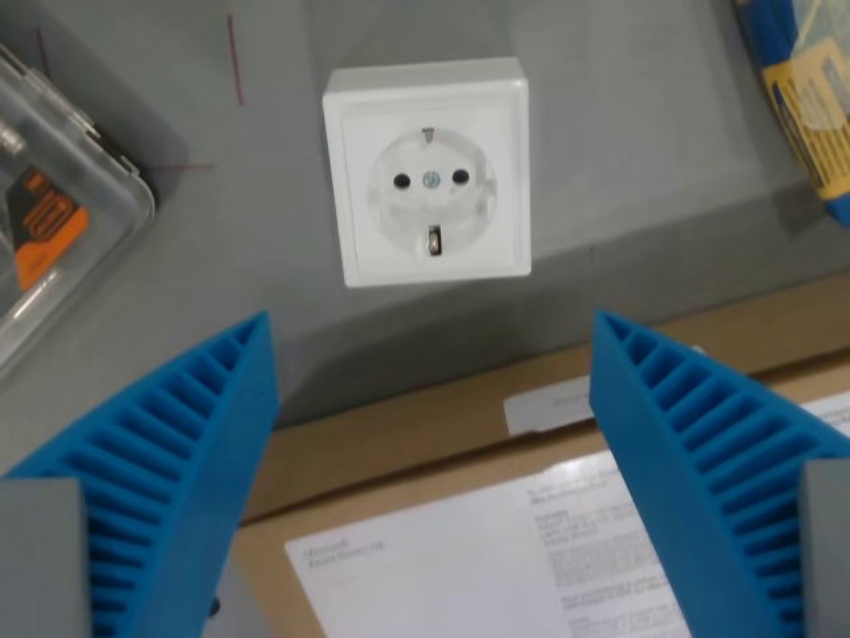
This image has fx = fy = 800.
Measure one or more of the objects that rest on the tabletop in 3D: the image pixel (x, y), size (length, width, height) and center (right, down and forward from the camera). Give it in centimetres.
white power socket: [430, 169], [6.2, 6.0, 5.0], [0.2, -5.0, 26.6] cm

